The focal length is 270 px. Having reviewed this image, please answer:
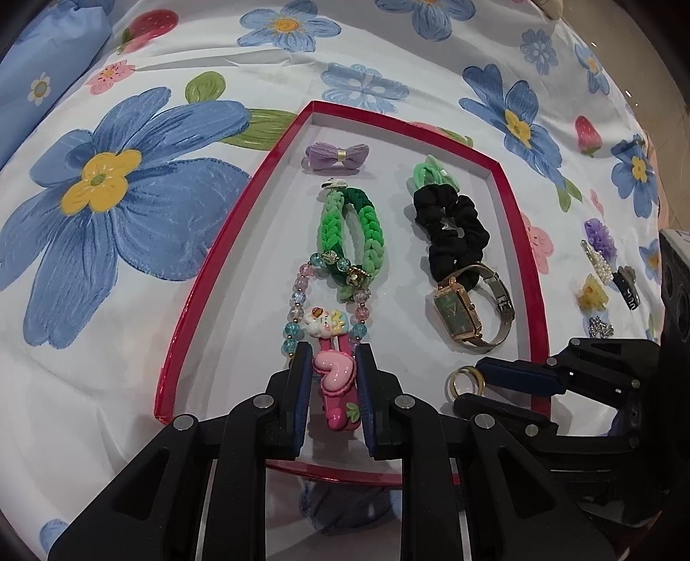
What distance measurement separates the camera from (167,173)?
16.2cm

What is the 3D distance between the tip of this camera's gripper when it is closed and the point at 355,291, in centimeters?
4.1

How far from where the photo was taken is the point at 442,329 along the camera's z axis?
0.16 metres

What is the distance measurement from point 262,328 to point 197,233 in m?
0.07

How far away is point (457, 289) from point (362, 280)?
56 millimetres

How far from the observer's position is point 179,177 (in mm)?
162

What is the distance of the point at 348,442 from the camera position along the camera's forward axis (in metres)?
0.12

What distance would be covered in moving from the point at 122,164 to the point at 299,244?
0.578ft

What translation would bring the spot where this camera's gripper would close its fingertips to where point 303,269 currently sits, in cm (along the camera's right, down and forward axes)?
(-1.7, -4.3, 2.5)

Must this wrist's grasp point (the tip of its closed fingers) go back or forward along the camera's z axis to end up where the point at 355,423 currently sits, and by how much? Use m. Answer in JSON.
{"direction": "back", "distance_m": 0.025}

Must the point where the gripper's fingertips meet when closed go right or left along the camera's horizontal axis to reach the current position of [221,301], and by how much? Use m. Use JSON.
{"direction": "left", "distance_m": 0.061}

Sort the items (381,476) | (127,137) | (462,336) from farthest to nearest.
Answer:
1. (127,137)
2. (462,336)
3. (381,476)

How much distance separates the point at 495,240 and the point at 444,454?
0.684 feet

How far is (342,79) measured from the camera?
10.36 inches

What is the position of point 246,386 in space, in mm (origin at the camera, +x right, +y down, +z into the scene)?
(-43, 51, 121)

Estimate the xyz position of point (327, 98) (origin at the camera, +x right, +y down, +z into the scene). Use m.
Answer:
(-0.006, -0.219, 0.259)

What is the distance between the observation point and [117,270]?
0.410 ft

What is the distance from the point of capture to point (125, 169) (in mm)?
156

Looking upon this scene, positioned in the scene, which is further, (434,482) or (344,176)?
(344,176)

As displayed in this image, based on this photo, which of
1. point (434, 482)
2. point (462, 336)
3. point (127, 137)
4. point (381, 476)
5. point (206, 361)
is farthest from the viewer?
point (127, 137)

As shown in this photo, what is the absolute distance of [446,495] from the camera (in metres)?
0.04

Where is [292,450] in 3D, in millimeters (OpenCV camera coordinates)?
(-12, 49, 67)

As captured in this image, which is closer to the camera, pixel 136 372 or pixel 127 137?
pixel 136 372

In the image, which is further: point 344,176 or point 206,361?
point 344,176

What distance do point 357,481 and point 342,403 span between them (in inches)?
1.45

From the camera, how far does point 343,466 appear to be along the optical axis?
11.0 centimetres

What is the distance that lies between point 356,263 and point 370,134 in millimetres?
158
